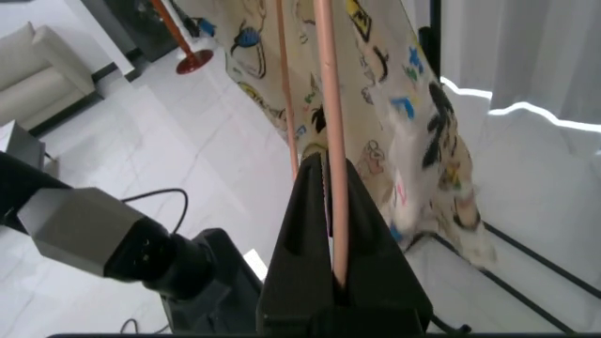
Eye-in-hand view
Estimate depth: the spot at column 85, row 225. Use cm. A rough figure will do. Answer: I'd say 33cm.
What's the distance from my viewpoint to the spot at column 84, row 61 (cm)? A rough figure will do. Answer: Around 310cm.
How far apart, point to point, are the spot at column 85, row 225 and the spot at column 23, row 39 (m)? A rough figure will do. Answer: I get 3.39m.
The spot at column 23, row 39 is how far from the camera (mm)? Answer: Close to 2638mm.
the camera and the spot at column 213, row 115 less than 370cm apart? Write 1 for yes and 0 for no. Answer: 1
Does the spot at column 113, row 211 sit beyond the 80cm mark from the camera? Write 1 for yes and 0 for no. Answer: 0
